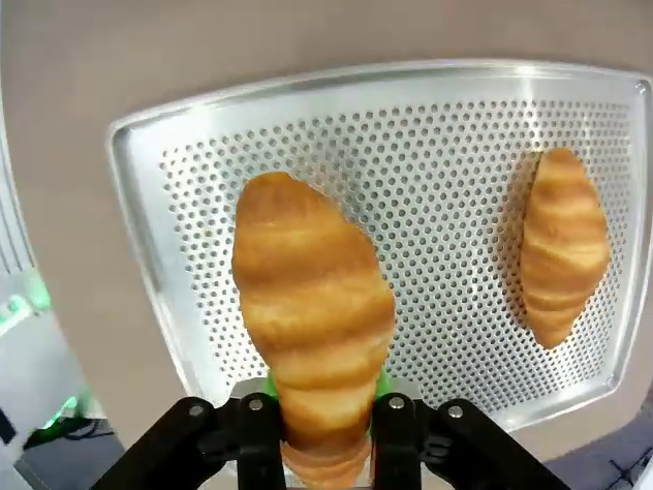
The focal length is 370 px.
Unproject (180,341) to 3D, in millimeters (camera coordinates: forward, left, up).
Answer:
(258, 109, -72)

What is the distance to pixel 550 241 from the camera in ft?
0.67

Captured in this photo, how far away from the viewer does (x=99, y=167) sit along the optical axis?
0.722 ft

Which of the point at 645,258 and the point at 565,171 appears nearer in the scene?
the point at 565,171

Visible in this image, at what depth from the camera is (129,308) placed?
25.3 centimetres

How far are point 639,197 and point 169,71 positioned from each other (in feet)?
1.21

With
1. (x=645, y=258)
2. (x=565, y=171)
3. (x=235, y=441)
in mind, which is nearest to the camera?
(x=235, y=441)

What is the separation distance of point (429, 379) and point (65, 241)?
0.30 m

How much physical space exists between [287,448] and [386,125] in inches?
7.15

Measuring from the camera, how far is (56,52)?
0.624 ft

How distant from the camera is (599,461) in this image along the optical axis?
5.441ft

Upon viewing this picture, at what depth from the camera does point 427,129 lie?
218 mm

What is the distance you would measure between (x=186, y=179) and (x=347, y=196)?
103 millimetres

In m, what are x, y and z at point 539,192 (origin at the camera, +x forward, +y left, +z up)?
(0.209, -0.135, 0.034)

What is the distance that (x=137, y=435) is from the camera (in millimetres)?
296

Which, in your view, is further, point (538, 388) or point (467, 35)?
point (538, 388)

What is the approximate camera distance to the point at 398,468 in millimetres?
76

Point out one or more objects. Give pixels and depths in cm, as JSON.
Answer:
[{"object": "croissant", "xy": [309, 297], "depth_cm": 9.6}]
